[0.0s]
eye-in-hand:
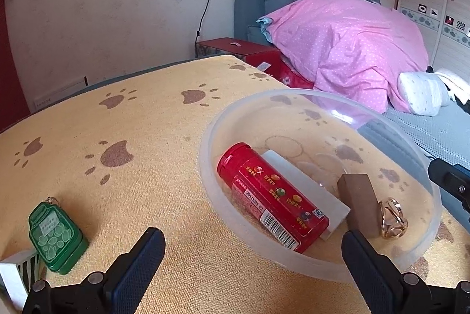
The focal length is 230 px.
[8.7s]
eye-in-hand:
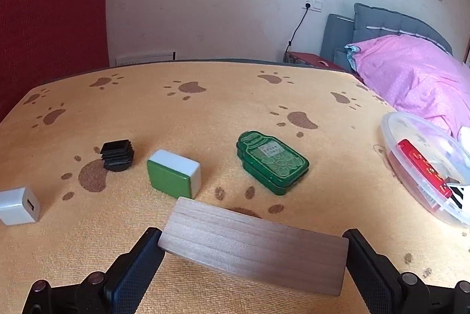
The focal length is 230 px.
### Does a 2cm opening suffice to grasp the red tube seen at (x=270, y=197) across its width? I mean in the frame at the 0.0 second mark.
no

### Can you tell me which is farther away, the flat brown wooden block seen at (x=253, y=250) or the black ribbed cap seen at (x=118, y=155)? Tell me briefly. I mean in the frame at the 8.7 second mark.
That would be the black ribbed cap.

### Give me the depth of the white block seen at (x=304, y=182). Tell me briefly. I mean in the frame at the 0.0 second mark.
It's about 18.3cm away.

